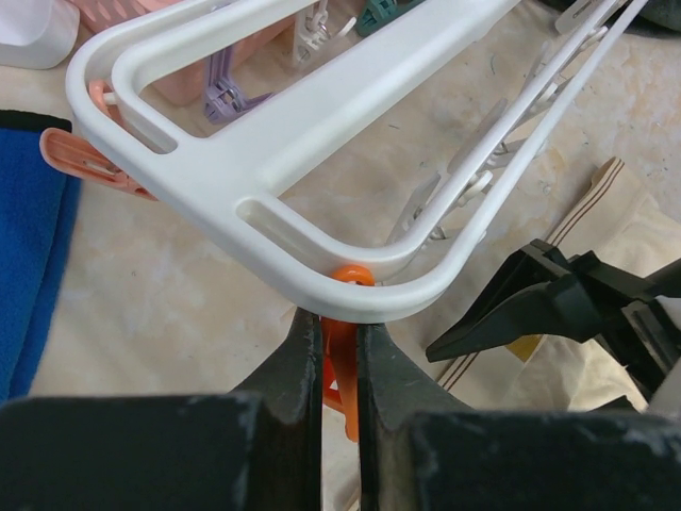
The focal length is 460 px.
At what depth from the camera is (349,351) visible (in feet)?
0.408

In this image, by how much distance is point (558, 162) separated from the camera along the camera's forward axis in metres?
0.332

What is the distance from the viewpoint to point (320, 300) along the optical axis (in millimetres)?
112

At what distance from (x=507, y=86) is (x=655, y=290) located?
0.213 metres

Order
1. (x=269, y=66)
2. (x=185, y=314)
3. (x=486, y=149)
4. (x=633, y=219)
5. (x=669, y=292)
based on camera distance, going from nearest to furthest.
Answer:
(x=486, y=149)
(x=669, y=292)
(x=185, y=314)
(x=269, y=66)
(x=633, y=219)

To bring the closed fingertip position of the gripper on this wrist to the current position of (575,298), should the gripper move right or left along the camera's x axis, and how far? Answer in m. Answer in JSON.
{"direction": "right", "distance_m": 0.083}

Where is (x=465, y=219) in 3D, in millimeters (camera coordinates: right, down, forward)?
(39, -11, 142)

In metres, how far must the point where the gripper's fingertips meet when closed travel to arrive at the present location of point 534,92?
0.116

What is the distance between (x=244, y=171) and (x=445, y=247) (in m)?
0.060

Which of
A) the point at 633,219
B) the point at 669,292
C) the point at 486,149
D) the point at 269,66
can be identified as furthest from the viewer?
the point at 633,219

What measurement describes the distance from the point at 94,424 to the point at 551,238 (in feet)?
1.063

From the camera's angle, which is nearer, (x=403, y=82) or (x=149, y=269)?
(x=403, y=82)

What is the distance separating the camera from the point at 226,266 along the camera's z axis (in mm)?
249

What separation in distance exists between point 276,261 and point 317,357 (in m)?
0.025

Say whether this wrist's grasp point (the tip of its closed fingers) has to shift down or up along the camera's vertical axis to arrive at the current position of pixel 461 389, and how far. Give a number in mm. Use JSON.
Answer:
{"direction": "down", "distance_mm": 58}

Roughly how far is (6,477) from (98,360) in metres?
0.214

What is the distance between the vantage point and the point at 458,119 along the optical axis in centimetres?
31.6

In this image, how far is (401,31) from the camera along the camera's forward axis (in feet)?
0.588

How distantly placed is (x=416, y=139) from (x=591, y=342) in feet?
0.572

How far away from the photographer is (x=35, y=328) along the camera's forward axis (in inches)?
8.27

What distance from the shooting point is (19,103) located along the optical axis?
23.9 cm

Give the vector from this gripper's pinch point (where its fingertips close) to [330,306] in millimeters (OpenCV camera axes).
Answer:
(-4, -7, -36)

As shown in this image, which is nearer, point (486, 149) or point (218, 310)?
point (486, 149)

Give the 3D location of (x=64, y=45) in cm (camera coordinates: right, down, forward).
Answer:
(-14.1, -10.7, 23.3)

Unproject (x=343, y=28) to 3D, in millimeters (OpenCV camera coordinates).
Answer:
(2, -151, 304)

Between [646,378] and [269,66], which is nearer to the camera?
[646,378]

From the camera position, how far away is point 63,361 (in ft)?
0.713
